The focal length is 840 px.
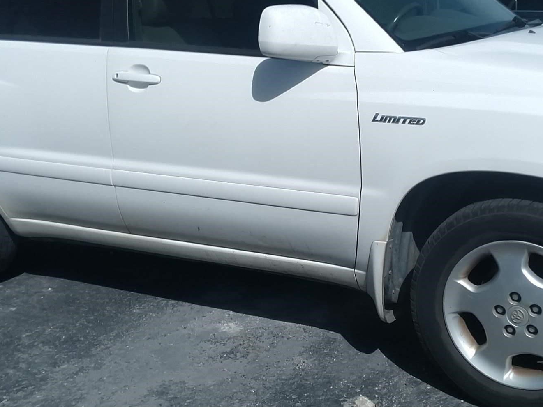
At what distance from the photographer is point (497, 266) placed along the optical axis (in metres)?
3.01

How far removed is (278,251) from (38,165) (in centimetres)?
133

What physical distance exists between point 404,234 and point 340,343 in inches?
30.9

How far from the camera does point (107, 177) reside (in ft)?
12.8

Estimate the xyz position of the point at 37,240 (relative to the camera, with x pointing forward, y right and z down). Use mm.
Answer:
(4624, -1246, 194)

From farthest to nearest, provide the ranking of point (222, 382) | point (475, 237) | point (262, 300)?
point (262, 300), point (222, 382), point (475, 237)

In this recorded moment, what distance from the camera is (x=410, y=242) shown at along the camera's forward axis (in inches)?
131

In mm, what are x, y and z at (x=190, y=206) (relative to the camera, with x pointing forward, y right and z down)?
(3700, -349, 13)

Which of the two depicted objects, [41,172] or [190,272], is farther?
[190,272]

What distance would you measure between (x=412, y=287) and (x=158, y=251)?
1.32m

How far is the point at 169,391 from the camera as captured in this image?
3487 mm

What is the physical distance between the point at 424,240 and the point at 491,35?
0.94 m

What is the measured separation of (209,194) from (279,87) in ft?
1.90

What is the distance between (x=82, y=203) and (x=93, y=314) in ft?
2.05

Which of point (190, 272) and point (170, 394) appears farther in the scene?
point (190, 272)

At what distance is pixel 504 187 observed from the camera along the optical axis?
3.04 meters

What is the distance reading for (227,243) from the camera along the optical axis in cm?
371

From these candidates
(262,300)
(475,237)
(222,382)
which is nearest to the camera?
(475,237)

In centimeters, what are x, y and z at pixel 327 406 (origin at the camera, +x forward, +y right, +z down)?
(330, 22, 79)

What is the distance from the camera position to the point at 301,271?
11.7 ft

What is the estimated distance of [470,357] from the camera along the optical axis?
314cm

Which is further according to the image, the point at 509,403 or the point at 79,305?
the point at 79,305

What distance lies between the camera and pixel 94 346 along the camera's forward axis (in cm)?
397
